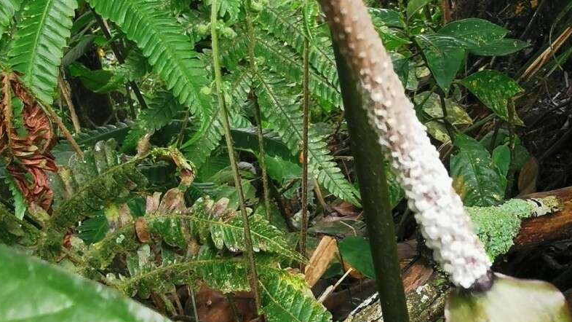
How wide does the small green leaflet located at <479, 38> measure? That'd be about 3.4 cm.
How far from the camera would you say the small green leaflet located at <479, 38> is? 83.1 cm from the camera.
